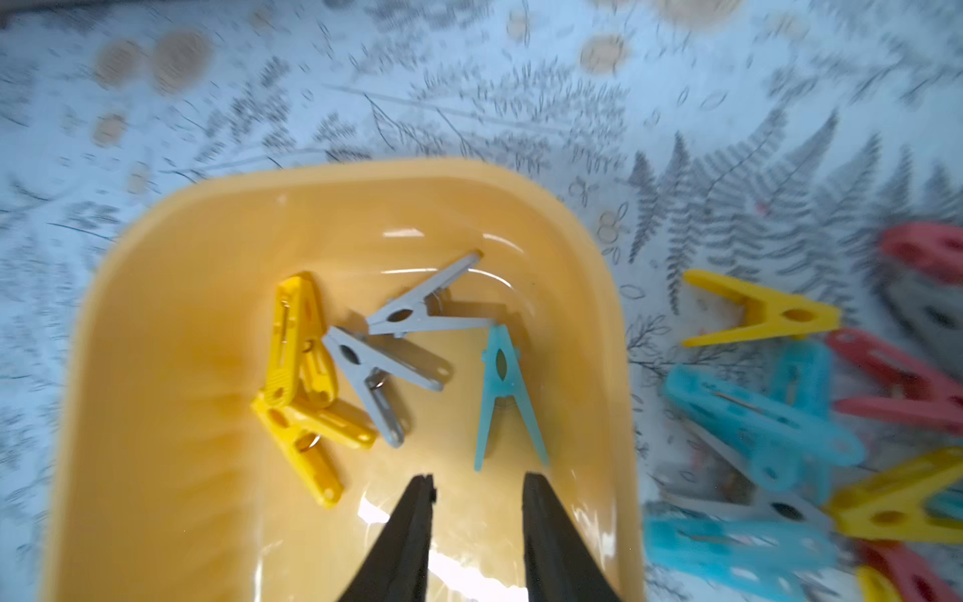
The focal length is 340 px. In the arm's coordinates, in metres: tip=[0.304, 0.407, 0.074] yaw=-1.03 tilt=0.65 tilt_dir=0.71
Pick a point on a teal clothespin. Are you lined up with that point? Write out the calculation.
Teal clothespin: pixel (503, 385)
Spot straight below the gripper: (493, 449)
Error right in the picture ~ 0.005 m
Error up in the picture ~ 0.025 m
Picture right, in the arm's axes = (cos(yaw), sin(yaw)) = (cos(-1.03), sin(-1.03)) = (0.515, -0.857)
Picture up, in the arm's axes = (-sin(yaw), cos(yaw)) = (0.857, 0.515)
Move = error right * picture right + error up * picture up = 0.005 * (0.515, -0.857) + 0.025 * (0.857, 0.515) = (0.024, 0.009) m
Goal = tip + move = (0.304, 0.407) + (0.024, 0.009) = (0.328, 0.416) m
Length of the move = sqrt(0.024**2 + 0.009**2) = 0.026 m
Lined up (within 0.02 m)? 0.026 >= 0.02, so no
